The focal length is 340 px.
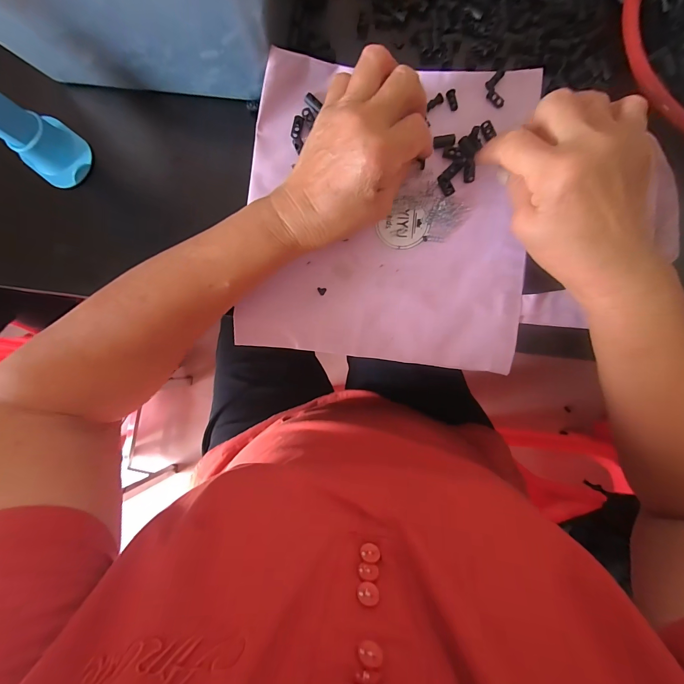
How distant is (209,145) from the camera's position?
0.43 m

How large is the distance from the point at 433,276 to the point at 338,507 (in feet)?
0.64

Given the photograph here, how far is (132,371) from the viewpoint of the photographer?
0.24 m

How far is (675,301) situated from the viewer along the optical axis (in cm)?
21.3

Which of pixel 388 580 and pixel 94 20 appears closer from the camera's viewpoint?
pixel 388 580

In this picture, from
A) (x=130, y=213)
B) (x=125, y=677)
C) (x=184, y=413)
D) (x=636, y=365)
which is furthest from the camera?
(x=184, y=413)

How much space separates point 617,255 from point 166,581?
32.5cm

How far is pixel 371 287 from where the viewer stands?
0.969 feet

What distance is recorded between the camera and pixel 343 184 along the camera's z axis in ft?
0.74

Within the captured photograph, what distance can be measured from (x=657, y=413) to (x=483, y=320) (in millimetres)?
130

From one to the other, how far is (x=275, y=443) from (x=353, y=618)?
0.18 meters

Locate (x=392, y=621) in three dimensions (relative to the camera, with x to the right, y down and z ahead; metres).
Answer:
(0.027, 0.146, 0.177)

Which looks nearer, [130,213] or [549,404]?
[130,213]

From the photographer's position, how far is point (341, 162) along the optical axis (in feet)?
0.73

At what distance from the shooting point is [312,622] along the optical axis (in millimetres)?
169

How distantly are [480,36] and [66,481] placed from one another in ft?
1.56

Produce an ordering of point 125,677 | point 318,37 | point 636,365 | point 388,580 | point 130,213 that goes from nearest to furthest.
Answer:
point 125,677, point 388,580, point 636,365, point 318,37, point 130,213

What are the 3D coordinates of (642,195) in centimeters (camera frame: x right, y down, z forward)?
(18.8, -9.1, 21.1)

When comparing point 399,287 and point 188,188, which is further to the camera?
point 188,188

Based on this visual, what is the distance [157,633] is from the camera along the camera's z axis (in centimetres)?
15.5

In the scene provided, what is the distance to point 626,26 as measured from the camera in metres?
0.27

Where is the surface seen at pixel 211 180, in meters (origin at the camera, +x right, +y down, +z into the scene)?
(-0.175, -0.216, 0.452)

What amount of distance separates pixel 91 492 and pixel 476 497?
266 millimetres
